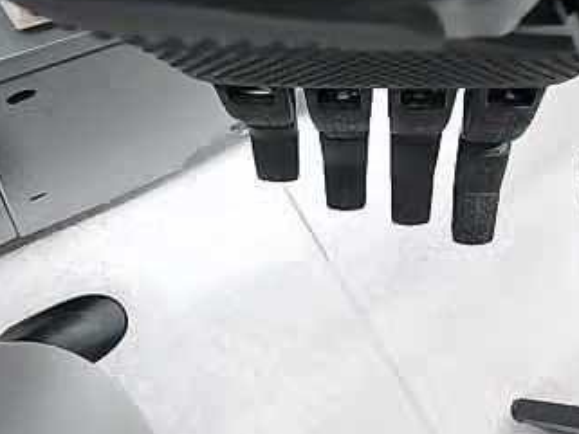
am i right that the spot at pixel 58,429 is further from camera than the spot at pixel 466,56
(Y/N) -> Y.
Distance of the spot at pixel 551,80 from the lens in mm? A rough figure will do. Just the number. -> 76
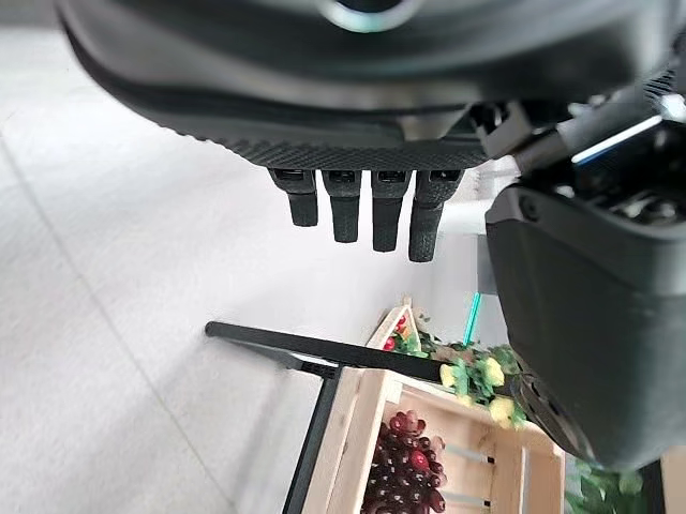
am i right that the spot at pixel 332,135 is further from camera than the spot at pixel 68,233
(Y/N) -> N.
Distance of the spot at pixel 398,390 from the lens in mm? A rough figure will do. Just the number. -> 387
